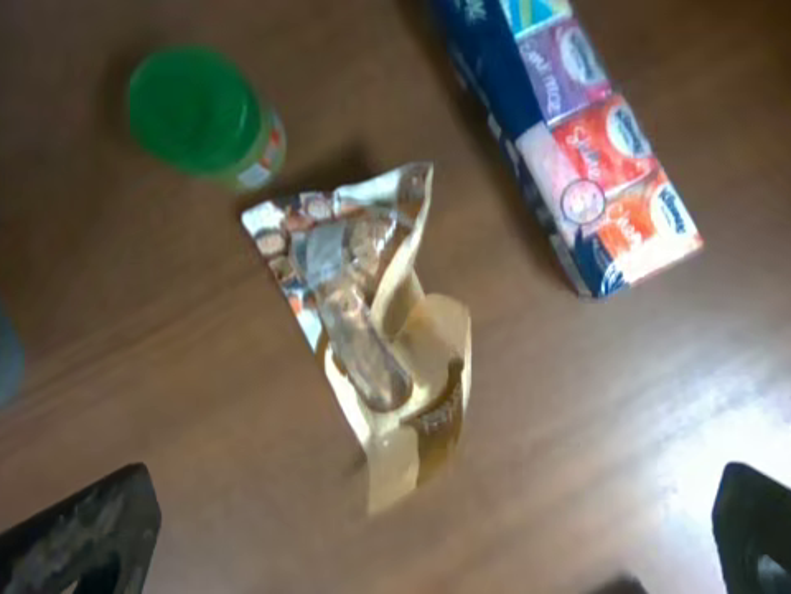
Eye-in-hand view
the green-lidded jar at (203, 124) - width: 6.3 cm
